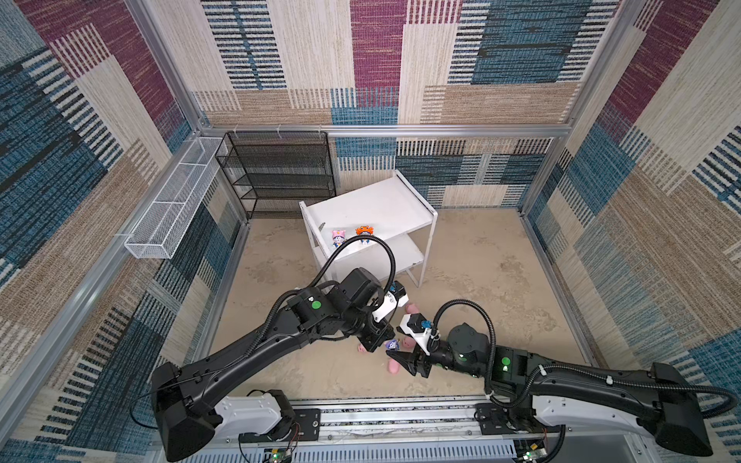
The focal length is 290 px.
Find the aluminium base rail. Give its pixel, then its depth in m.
(366, 431), 0.741 m
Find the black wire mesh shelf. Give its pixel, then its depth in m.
(272, 173), 1.120 m
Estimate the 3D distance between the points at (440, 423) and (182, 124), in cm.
113.0
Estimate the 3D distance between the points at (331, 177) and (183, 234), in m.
0.525
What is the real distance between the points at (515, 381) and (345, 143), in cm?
85.5
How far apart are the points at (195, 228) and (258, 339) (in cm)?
66.3
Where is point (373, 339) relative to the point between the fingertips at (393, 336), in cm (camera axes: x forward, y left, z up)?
-9.2, 4.5, 2.5
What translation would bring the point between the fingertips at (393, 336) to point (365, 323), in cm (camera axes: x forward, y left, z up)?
-10.2, 6.2, 6.0
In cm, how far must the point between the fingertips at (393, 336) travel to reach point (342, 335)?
14.3
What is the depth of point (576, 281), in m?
0.974
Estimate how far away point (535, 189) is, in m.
1.179
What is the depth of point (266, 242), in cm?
114.4
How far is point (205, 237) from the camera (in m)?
0.993
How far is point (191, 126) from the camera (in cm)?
92.6
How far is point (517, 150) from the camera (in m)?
1.063
